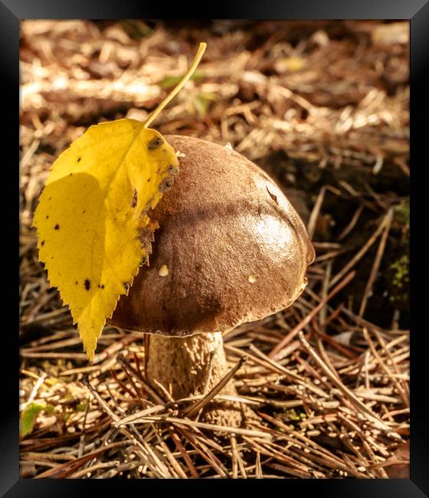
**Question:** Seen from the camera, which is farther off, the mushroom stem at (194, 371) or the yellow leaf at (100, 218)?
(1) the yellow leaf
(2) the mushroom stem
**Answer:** (2) the mushroom stem

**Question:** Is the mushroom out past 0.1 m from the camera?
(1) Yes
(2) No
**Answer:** (1) Yes

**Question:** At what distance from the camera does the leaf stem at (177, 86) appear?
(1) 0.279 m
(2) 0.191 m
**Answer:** (2) 0.191 m

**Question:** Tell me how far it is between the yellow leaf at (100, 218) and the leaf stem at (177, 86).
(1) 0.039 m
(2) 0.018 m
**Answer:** (1) 0.039 m

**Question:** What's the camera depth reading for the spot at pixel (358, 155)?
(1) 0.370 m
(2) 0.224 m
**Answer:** (1) 0.370 m

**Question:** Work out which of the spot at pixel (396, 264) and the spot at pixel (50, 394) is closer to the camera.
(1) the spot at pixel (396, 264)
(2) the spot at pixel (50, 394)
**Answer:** (2) the spot at pixel (50, 394)

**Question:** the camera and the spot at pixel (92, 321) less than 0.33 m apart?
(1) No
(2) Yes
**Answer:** (2) Yes

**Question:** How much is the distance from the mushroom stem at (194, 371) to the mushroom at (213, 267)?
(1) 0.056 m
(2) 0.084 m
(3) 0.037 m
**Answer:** (1) 0.056 m

